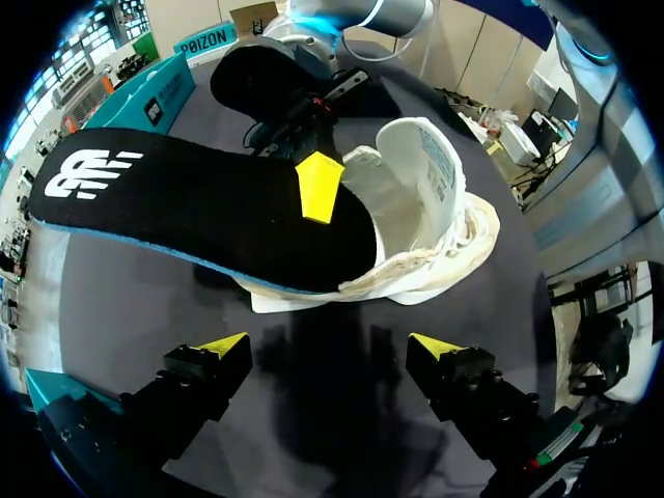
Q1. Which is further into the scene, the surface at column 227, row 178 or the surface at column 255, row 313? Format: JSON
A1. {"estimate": "surface at column 255, row 313"}

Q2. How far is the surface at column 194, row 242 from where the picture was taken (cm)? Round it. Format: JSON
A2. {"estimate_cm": 8}

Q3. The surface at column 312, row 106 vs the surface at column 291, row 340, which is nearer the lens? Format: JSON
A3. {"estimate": "surface at column 312, row 106"}

